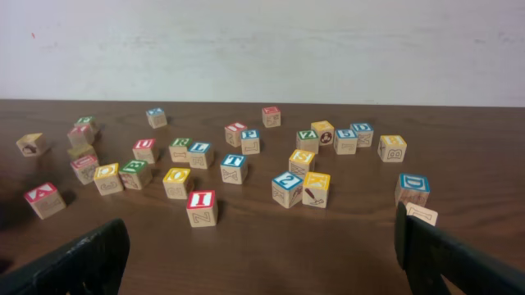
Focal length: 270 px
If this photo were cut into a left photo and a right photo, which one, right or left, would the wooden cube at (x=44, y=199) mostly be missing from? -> Right.
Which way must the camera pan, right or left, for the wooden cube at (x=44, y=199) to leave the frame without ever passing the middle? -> Right.
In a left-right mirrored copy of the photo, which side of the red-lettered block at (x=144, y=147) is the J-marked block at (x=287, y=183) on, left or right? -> Left.
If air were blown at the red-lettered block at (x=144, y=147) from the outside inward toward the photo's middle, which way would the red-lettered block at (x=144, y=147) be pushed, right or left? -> Right.
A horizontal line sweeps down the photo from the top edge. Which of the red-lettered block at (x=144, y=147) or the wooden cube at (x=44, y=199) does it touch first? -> The red-lettered block.
